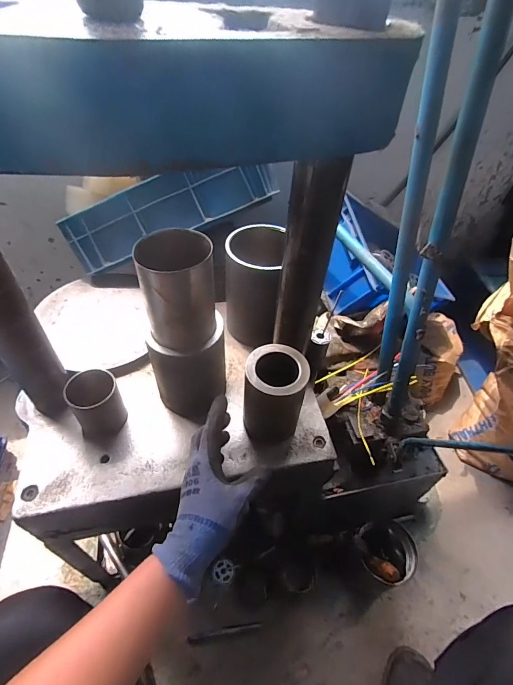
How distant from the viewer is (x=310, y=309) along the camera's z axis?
557 millimetres

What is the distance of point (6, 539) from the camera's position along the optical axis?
851 mm

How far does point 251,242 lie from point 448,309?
976mm

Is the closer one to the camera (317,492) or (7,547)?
(317,492)

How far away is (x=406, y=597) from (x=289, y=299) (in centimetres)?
75.2

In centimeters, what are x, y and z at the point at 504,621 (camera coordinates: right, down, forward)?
(29.4, 33.1, 43.2)

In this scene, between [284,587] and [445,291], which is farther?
[445,291]

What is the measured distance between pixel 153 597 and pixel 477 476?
0.99 m

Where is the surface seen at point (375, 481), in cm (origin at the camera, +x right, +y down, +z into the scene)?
(23.6, 27.3, 71.8)

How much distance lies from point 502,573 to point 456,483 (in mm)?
232

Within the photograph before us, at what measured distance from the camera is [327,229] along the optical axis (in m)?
0.46

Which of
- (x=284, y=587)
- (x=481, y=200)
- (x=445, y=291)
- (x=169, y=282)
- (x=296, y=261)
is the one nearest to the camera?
(x=169, y=282)

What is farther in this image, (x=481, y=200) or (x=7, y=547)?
(x=481, y=200)

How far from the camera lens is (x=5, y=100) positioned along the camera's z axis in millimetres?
246

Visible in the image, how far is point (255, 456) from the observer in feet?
1.83

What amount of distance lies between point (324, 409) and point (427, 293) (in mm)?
307

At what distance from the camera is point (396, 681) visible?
0.69 meters

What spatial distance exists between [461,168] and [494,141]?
92.8 cm

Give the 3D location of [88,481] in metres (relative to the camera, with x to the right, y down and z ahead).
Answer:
(-0.239, 0.197, 0.517)

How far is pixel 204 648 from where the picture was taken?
73.4 centimetres

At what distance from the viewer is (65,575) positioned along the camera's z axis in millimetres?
805

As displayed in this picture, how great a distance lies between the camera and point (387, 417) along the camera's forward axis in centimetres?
67.8

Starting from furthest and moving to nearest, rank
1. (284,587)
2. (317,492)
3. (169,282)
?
(284,587), (317,492), (169,282)
